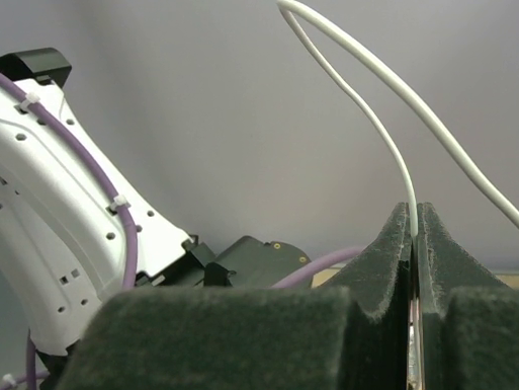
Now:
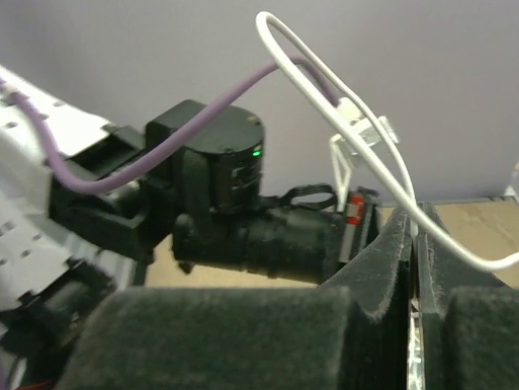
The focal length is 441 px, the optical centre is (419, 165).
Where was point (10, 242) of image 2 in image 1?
[72, 290]
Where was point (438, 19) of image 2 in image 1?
[496, 91]
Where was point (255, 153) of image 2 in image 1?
moved
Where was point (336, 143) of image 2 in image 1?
hidden
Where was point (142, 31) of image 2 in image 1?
[214, 88]
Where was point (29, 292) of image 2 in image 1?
[77, 339]
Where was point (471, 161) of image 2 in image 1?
out of view
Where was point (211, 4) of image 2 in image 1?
[280, 66]
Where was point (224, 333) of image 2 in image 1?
on the gripper
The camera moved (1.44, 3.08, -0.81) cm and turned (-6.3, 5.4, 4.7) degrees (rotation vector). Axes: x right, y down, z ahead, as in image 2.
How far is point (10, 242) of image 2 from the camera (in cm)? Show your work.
Same point in image 1: (72, 290)
Lens distortion: too large to triangulate
Depth ≈ 39.8 cm
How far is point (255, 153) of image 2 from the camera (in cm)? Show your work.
Same point in image 1: it moved, so can't triangulate
Depth ≈ 28.3 cm
